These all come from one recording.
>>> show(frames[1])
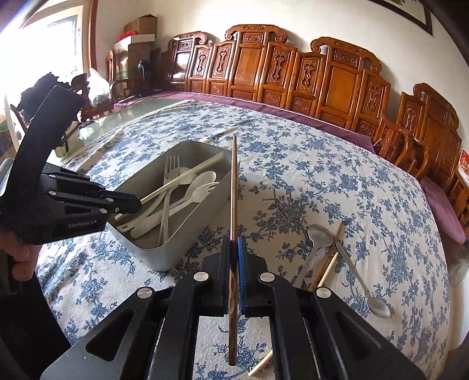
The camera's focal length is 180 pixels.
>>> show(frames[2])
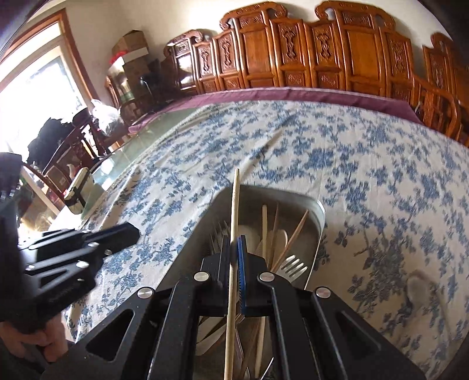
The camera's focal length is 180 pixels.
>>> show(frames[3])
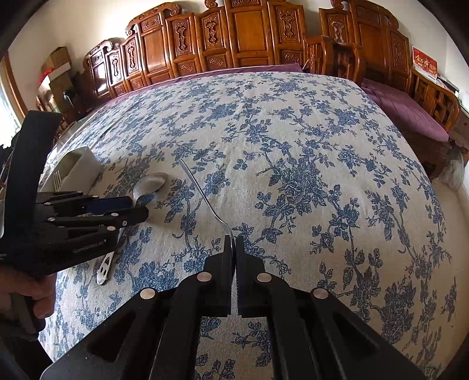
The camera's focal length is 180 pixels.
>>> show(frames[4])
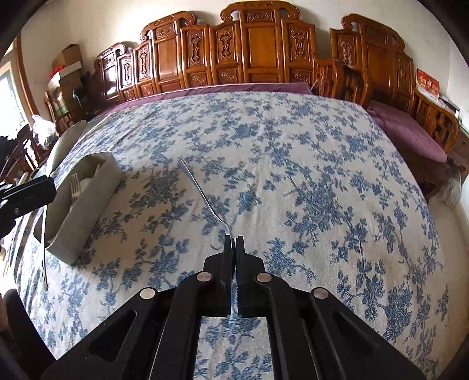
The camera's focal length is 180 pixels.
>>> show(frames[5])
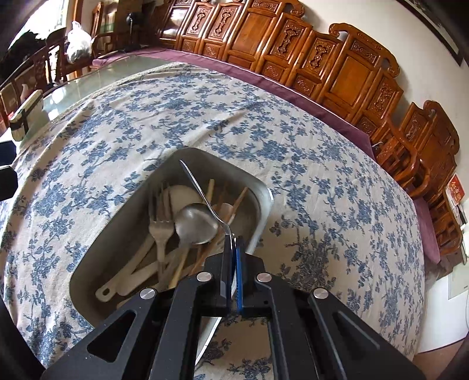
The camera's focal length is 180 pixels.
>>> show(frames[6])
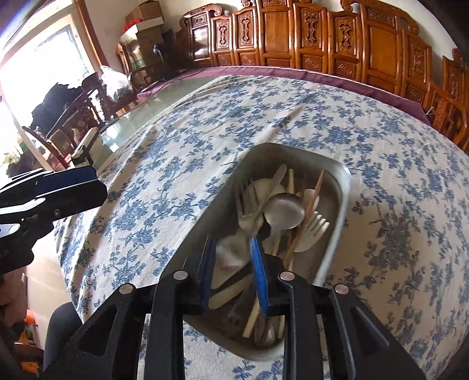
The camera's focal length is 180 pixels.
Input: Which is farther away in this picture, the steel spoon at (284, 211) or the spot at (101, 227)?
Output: The spot at (101, 227)
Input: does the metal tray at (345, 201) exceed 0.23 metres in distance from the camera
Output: No
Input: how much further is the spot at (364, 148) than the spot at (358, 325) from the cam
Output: 0.207 metres
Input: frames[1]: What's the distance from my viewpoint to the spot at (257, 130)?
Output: 0.505 metres
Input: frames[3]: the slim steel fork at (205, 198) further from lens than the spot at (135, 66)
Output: No
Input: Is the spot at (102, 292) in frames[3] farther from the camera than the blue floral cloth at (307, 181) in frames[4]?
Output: No
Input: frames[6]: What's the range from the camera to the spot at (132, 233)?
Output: 0.238 metres
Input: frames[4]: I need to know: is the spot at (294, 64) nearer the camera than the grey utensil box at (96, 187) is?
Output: No
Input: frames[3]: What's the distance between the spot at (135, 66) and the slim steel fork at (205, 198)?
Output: 1.536 metres
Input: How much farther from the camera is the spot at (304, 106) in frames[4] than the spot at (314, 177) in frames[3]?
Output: 0.232 metres
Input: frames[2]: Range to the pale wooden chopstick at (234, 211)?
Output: 0.143 metres
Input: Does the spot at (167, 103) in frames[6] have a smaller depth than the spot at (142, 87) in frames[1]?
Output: Yes
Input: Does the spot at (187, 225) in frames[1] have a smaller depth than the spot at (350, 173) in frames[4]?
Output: Yes
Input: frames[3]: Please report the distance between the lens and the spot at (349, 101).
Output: 0.293 metres
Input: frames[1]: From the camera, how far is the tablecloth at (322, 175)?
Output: 0.356 metres
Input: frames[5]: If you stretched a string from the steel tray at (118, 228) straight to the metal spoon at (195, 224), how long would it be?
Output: 0.078 metres
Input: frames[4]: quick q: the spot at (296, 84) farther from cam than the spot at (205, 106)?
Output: Yes
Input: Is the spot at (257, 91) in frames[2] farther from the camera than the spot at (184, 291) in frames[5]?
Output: Yes
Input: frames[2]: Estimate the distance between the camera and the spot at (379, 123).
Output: 0.317 metres
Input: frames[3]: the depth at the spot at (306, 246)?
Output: 0.143 metres
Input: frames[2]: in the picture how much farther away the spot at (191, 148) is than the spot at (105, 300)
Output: 0.229 metres
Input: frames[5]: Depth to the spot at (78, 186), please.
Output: 0.187 metres
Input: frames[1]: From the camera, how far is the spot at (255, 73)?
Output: 1.117 metres
